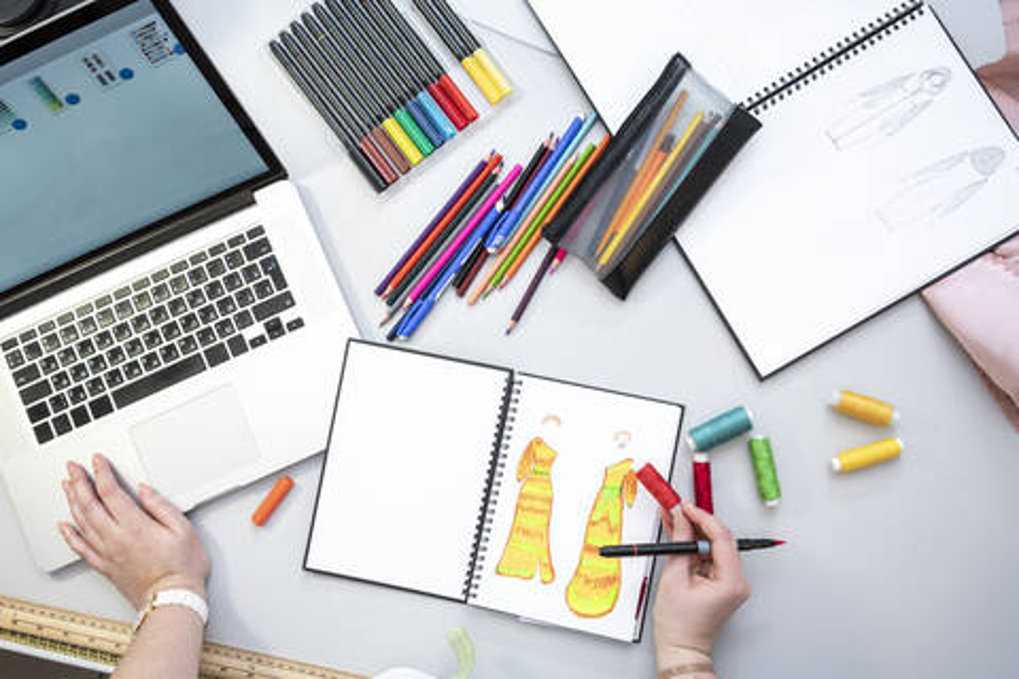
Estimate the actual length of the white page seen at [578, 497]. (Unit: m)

0.209 m

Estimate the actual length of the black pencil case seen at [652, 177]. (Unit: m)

0.192 m

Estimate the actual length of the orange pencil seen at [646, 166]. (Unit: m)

0.159 m

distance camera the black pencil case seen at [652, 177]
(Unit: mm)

998 mm

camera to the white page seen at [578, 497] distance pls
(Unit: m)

0.989 m

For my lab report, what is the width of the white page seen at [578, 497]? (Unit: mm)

140 mm

